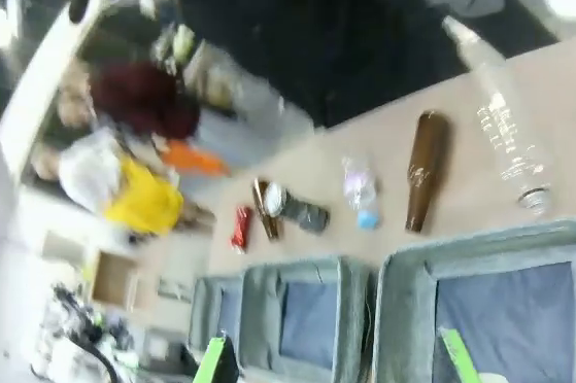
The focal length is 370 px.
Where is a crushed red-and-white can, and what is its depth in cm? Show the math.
Location: (241, 227)
Endpoints: (237, 249), (244, 206)
Apparent size = √((244 − 237)² + (249 − 206)²) = 44 px
Physical size ≈ 11.9 cm
Distance = focal length × physical size ÷ apparent size = 370 × 11.9 ÷ 44 = 100.1 cm
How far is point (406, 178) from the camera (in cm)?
63.1
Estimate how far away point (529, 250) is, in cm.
42.0
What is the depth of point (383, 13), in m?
0.651
